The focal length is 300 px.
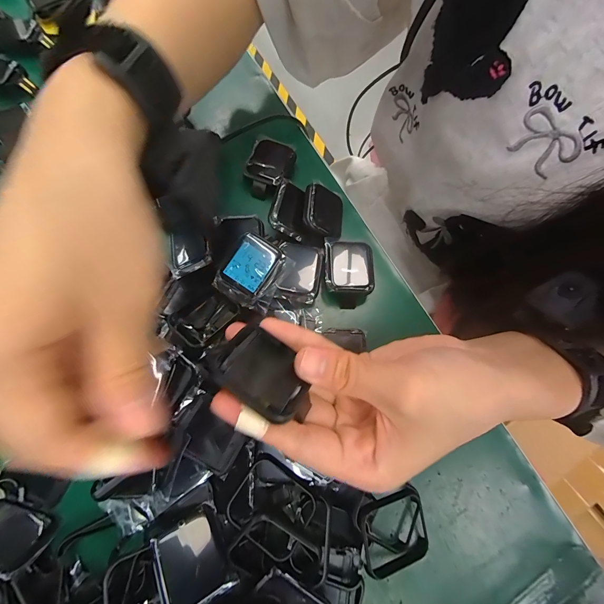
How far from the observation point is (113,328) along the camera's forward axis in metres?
0.108

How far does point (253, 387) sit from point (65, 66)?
15.0 cm

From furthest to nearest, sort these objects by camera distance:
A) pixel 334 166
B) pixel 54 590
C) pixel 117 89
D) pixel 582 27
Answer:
pixel 334 166 > pixel 54 590 > pixel 582 27 > pixel 117 89

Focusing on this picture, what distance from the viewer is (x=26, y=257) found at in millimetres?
98

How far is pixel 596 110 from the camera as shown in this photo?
151 mm

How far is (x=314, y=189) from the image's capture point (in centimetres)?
23.8

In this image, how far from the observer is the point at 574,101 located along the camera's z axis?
15.6 cm

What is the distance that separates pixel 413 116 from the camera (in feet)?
0.905

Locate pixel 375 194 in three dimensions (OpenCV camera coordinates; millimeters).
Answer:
(94, -138, 390)

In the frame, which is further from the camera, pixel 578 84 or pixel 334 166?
pixel 334 166

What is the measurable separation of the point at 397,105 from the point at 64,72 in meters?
0.271

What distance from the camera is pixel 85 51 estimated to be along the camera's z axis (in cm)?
11.8

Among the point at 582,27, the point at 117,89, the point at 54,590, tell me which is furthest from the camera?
the point at 54,590

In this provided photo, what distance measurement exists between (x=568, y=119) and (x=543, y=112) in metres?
0.013

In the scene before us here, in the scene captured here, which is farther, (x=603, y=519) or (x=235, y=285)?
(x=603, y=519)

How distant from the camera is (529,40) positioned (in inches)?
5.94

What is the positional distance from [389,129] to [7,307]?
33.5cm

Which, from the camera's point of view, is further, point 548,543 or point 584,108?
point 548,543

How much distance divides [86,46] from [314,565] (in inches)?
10.15

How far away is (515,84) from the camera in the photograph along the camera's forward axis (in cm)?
16.5

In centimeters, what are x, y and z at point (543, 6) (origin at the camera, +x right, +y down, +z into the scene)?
(11.2, -13.7, 14.1)

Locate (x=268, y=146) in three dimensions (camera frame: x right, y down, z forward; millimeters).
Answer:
(-29, -133, 261)

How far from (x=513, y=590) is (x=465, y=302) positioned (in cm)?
19.7
